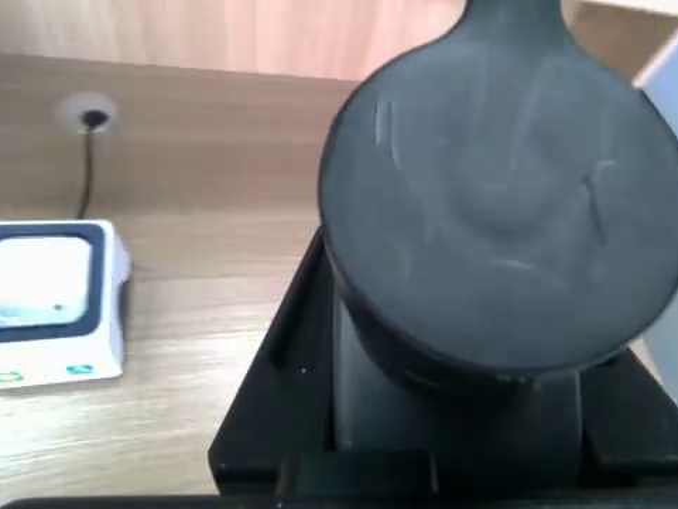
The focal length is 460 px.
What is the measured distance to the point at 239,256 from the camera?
17.87 inches

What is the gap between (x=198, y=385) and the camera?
15.42 inches

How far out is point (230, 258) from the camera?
45.1 cm

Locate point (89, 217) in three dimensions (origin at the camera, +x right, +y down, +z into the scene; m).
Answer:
(-0.228, -0.035, 0.442)

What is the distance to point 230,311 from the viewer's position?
426 mm

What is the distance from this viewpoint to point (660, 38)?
0.46 metres

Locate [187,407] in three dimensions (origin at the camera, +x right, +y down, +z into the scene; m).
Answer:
(-0.121, 0.124, 0.382)

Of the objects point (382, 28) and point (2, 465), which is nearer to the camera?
point (2, 465)

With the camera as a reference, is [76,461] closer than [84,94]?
Yes

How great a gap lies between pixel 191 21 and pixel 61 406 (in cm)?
38.4

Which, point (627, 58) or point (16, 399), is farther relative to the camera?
point (627, 58)

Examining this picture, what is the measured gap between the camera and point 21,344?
0.33 m

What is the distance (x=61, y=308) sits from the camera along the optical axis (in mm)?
340

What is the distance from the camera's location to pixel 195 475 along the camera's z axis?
361 millimetres

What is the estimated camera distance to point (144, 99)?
1.681 feet

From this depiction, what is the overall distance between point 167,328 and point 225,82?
299 mm

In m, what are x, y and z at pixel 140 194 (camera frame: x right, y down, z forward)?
(-0.191, -0.059, 0.463)

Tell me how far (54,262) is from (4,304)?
0.132 ft

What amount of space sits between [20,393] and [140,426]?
8.8 cm

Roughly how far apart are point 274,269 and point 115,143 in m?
0.21

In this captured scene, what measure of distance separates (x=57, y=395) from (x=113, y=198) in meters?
0.18
